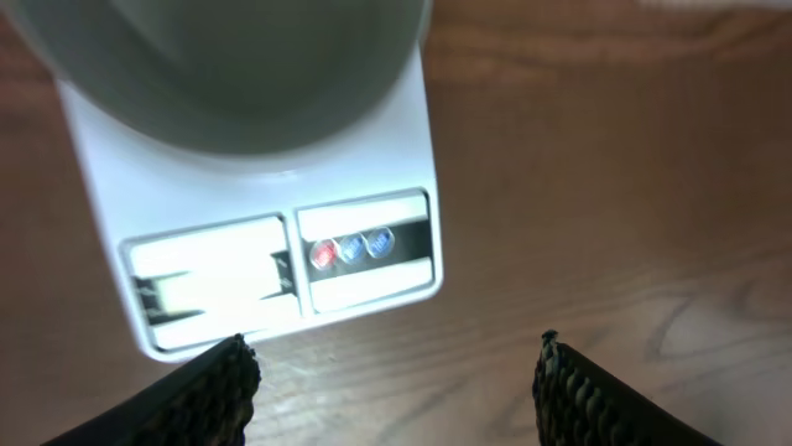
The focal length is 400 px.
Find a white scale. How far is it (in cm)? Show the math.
Location: (270, 245)
Endpoints: (98, 224), (434, 181)
Size in pixels = √((434 − 98)² + (224 − 181)²) = 339 px
Physical size ≈ 15.2 cm
Distance from the camera = focal length × physical size ÷ size in pixels = 400 × 15.2 ÷ 339 = 17.9 cm
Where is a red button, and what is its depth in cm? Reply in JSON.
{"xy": [323, 252], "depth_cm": 19.9}
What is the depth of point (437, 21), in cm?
22.3
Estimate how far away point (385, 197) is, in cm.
20.3
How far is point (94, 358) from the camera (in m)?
0.188
